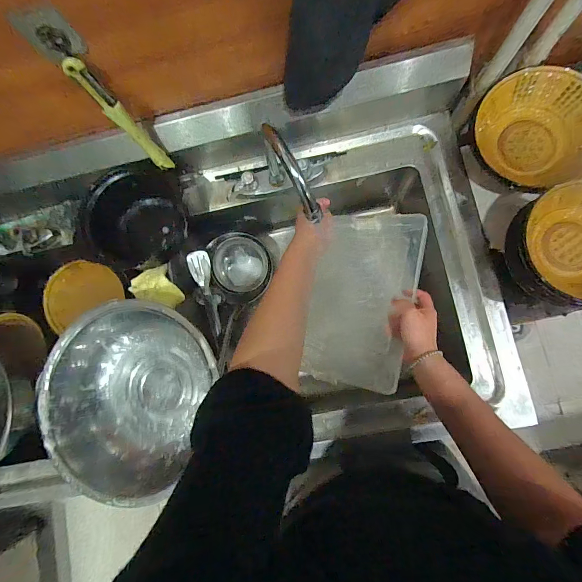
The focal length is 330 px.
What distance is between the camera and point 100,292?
0.722 meters

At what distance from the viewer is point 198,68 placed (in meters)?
0.486

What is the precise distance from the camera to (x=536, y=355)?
4.015ft

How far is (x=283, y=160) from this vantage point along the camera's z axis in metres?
0.396

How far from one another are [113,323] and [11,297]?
0.315m

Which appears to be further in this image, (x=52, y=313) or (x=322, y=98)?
(x=52, y=313)

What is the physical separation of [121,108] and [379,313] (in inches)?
19.48

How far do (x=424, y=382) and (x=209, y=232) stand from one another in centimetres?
52.7

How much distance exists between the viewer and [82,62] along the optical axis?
1.347 ft

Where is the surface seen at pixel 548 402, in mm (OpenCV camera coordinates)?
(934, 405, 1192)

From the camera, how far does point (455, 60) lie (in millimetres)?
514

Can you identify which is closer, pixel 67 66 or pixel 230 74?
pixel 67 66

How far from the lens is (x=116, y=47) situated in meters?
0.424

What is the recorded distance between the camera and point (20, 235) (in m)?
0.631

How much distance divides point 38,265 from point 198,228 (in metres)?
0.378

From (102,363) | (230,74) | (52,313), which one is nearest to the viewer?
(230,74)

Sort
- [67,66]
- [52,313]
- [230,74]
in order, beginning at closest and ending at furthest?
[67,66] < [230,74] < [52,313]

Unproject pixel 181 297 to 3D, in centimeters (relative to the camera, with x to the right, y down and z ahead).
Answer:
(-20.3, 1.1, 61.0)

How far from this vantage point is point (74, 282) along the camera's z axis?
0.683m

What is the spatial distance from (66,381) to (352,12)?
0.664 meters

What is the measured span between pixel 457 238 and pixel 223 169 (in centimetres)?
44.6

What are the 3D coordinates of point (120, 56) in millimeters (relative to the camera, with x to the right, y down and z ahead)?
(-224, -308, 433)
